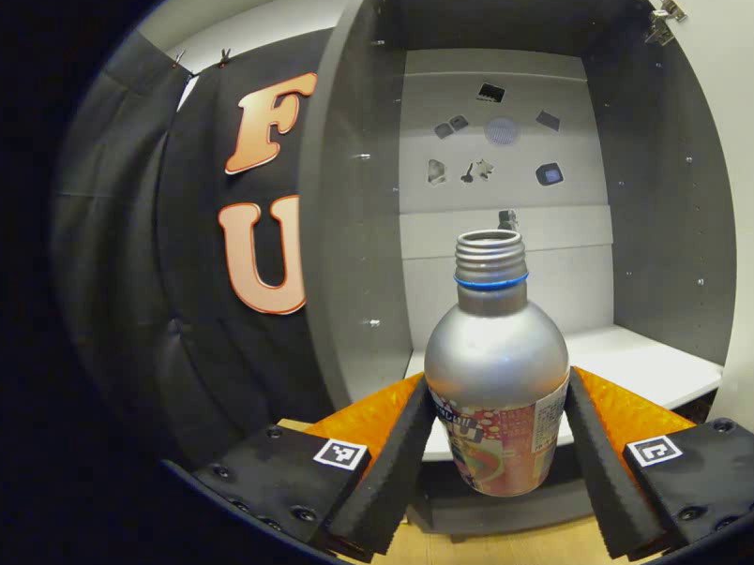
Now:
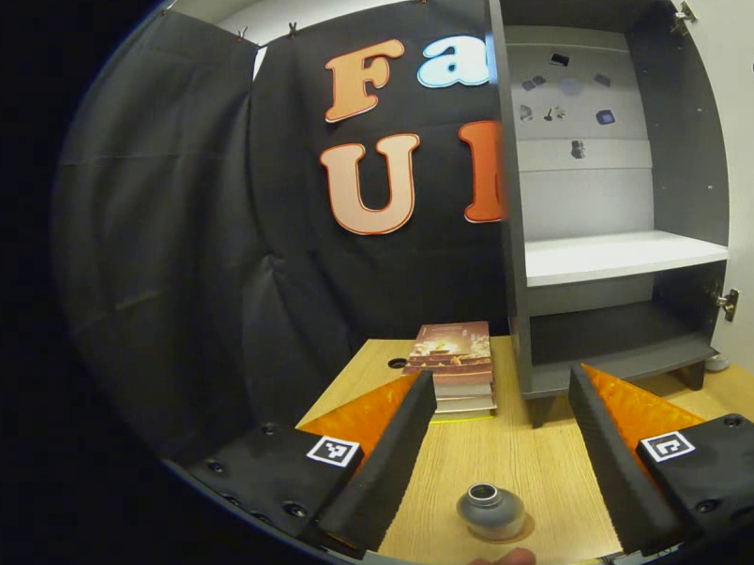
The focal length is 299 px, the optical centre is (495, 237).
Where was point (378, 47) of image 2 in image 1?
[293, 82]
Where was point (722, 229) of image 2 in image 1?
[718, 339]
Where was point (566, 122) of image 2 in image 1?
[493, 183]
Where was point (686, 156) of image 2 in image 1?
[664, 228]
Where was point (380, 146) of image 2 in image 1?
[274, 209]
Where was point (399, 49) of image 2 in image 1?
[312, 84]
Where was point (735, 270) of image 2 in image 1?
[727, 404]
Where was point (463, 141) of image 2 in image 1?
hidden
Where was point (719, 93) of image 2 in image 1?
[725, 131]
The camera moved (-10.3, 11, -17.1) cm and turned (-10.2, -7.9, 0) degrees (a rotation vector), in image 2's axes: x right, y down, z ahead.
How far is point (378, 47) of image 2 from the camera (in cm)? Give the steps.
In image 1: (293, 82)
Lens distortion: too large to triangulate
Depth ≈ 74.9 cm
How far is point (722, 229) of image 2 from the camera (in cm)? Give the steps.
In image 1: (718, 339)
Lens distortion: too large to triangulate
Depth ≈ 41.0 cm
